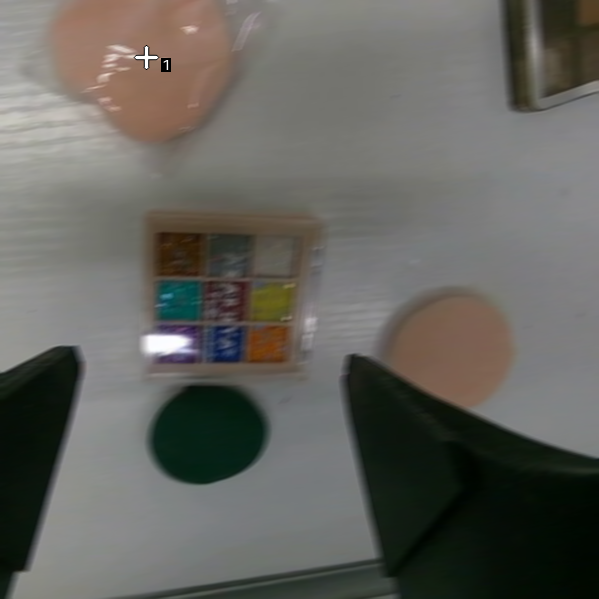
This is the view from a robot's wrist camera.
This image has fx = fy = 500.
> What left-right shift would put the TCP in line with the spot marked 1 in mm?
22 mm left.
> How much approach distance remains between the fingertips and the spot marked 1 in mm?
Roughly 84 mm.
